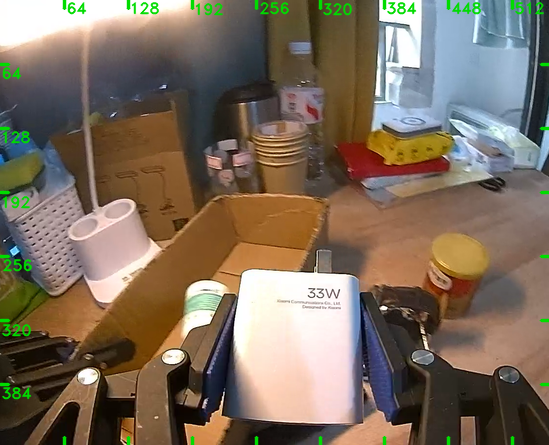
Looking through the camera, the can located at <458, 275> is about 21.0 centimeters away.
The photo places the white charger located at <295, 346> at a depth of 9.3 centimeters.
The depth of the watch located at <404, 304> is 20.5 centimeters.
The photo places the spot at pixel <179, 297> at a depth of 27.3 centimeters.
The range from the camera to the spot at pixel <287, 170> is 37.3 centimeters.
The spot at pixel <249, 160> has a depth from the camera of 35.6 centimeters.
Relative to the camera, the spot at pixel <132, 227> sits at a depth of 32.4 centimeters.
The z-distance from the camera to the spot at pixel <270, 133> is 39.2 centimeters.
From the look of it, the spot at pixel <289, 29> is 37.7 centimeters from the camera.
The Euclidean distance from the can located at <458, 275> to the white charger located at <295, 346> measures 18.5 centimeters.
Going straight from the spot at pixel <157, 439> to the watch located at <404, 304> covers 19.9 centimeters.
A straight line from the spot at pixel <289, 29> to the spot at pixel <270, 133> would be 16.8 centimeters long.
